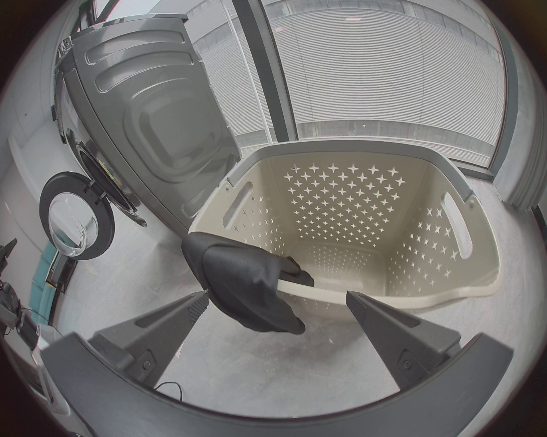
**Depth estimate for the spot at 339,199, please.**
33.0 centimetres

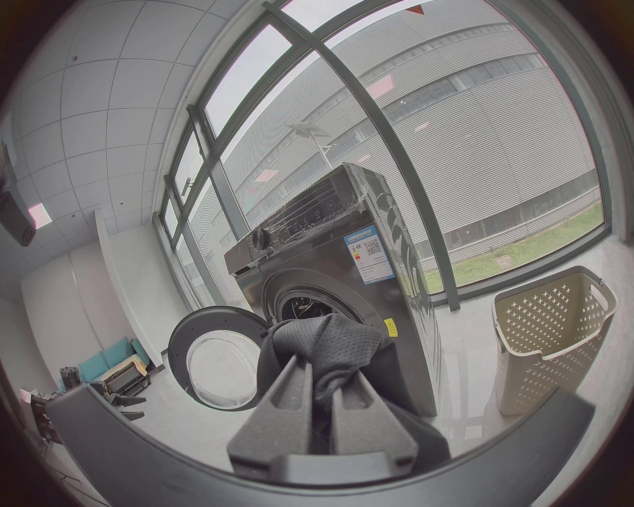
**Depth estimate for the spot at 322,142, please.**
103.3 centimetres

